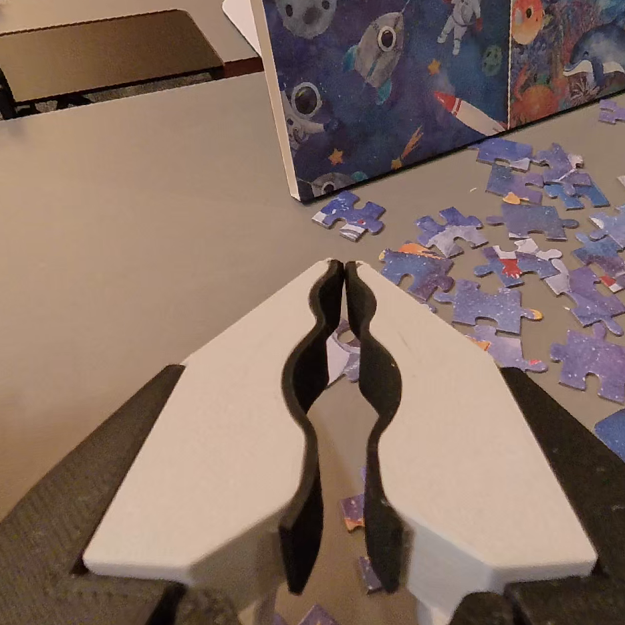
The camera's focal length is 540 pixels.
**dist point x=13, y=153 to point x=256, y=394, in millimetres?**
297mm.

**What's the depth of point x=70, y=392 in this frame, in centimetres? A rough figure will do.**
22cm.

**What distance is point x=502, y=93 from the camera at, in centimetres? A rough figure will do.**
32cm.

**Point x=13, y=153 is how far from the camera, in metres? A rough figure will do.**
0.32m.

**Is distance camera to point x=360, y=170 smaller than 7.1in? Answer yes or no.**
No.

